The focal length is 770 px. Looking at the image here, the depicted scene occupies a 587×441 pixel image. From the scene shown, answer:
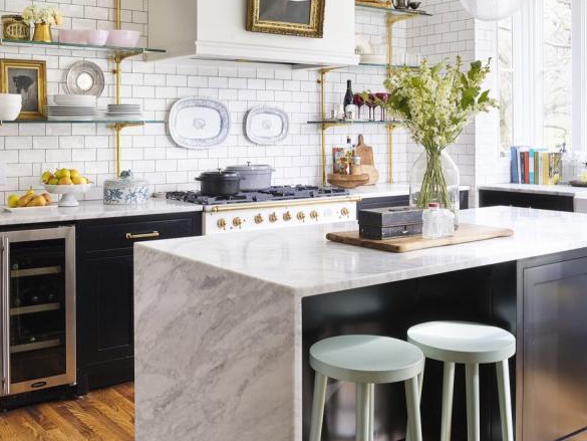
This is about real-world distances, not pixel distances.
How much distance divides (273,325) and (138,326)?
91cm

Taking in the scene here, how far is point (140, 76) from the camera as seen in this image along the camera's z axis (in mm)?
5152

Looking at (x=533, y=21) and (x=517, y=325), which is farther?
(x=533, y=21)

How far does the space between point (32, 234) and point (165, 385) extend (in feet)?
5.31

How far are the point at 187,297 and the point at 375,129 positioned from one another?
3927 mm

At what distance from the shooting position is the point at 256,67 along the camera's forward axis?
5604 mm

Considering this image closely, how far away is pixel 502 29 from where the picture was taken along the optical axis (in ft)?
20.6

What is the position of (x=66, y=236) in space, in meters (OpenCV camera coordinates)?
(-1.20, 0.08, 4.21)

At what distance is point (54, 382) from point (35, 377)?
11cm

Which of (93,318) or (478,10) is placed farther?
(93,318)

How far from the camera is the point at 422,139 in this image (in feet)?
10.0

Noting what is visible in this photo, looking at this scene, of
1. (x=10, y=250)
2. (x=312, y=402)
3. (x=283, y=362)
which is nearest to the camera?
(x=283, y=362)

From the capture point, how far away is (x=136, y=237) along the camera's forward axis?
4427 millimetres

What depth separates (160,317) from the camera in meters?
2.85

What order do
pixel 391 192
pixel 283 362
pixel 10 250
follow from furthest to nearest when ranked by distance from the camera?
pixel 391 192 → pixel 10 250 → pixel 283 362

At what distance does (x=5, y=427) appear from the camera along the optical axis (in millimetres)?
3944

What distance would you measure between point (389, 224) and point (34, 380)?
2.31 metres

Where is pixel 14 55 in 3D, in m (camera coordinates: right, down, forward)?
(-1.67, -0.99, 4.73)

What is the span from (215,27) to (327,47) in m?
0.91

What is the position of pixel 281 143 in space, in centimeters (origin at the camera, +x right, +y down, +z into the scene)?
(-9, -58, 580)

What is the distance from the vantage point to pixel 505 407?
8.83ft

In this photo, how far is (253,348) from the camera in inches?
93.1
